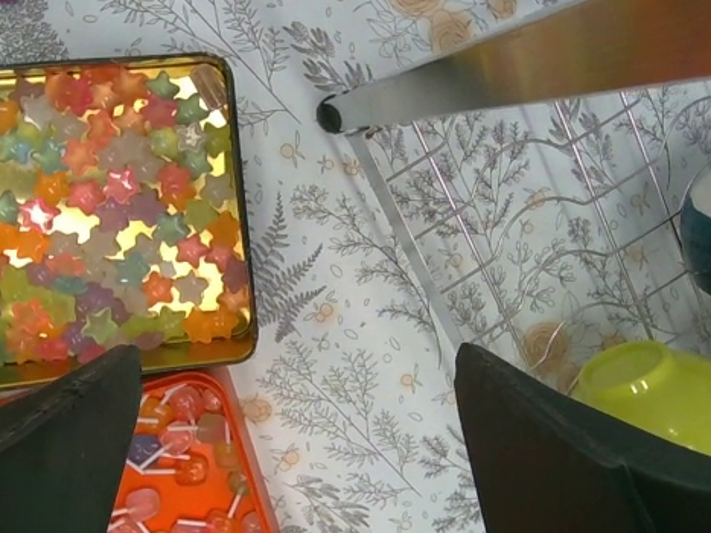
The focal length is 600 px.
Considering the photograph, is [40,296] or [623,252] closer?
[40,296]

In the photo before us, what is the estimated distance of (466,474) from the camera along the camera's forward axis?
447 mm

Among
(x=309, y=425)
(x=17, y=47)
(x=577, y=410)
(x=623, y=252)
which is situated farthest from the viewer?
(x=623, y=252)

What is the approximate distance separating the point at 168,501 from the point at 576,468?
372mm

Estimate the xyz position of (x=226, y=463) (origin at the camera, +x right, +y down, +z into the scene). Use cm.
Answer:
(-8.7, 13.3, 39.4)

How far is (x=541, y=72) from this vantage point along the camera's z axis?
142mm

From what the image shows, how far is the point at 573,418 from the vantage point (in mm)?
99

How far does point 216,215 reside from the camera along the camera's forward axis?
1.173 feet

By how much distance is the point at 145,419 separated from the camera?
373mm

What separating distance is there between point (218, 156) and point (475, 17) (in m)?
0.181

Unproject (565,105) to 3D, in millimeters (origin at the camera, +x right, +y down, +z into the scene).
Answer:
(137, -105, 406)

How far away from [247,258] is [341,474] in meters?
0.188

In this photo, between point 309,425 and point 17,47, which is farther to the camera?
point 309,425

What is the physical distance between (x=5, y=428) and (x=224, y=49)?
1.004ft

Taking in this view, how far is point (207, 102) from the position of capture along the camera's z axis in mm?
345

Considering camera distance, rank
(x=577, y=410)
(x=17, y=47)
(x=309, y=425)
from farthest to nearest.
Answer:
(x=309, y=425) → (x=17, y=47) → (x=577, y=410)

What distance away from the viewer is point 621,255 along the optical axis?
438mm

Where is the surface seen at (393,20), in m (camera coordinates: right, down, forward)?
(0.022, -0.149, 0.369)

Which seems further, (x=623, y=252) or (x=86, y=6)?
(x=623, y=252)

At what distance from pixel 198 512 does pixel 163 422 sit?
0.074m

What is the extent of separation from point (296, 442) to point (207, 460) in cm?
6.1

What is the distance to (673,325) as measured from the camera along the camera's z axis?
46.0cm

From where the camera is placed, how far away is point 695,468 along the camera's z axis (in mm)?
78
